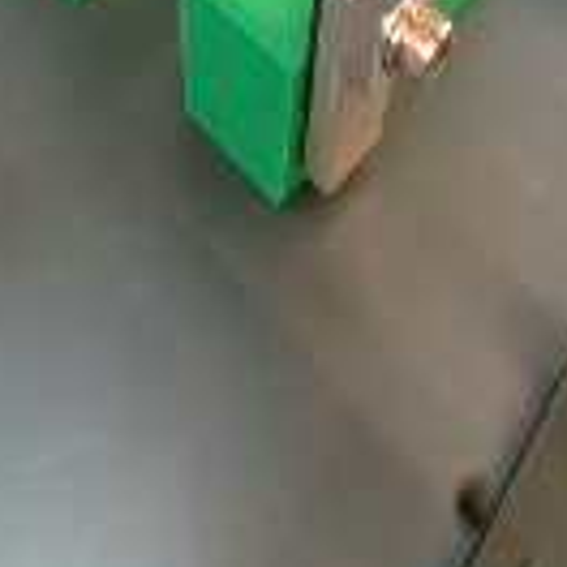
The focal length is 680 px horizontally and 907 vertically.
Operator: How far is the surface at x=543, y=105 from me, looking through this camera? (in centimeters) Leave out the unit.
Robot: 16.4
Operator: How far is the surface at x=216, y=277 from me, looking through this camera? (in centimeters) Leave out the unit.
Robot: 13.5
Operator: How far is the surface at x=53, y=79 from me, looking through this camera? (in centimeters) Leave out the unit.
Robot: 15.3
